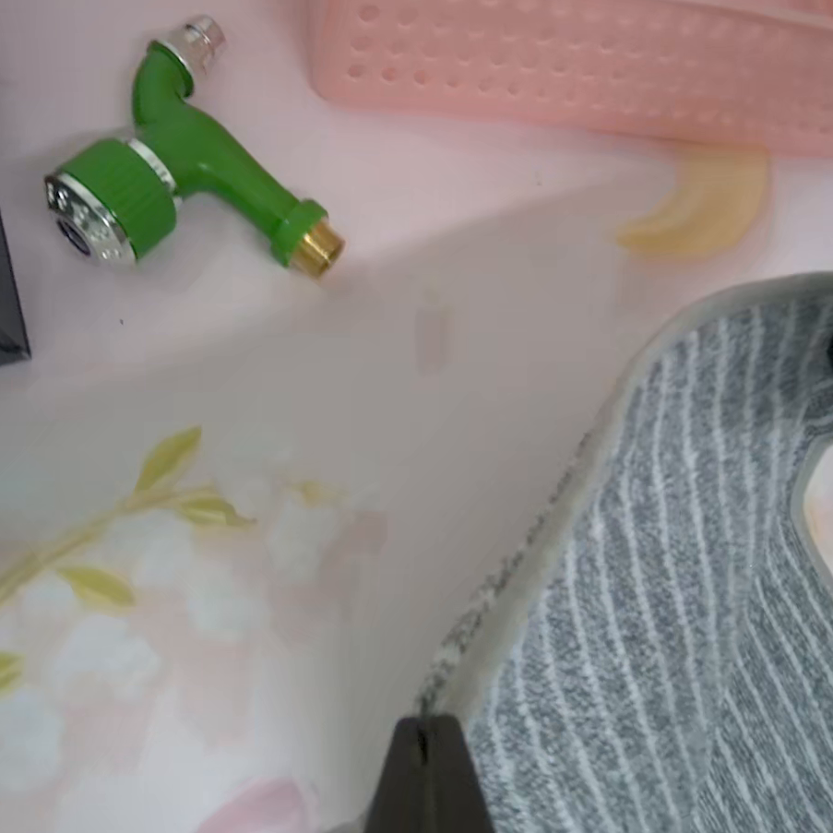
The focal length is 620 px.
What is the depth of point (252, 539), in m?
0.233
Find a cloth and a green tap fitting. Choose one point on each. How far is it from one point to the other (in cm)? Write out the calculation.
Cloth: at (682, 704), depth ≈ 20.2 cm
Green tap fitting: at (116, 189), depth ≈ 21.2 cm
Gap in the image plane ≈ 24.7 cm
Depth gap = 21.2 - 20.2 = 1.0 cm
Total distance = sqrt(gap in the image plane^2 + depth gap^2) = sqrt(24.7^2 + 1.0^2) = 24.7 cm
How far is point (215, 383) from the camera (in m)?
0.242
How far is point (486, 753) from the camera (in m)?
0.168
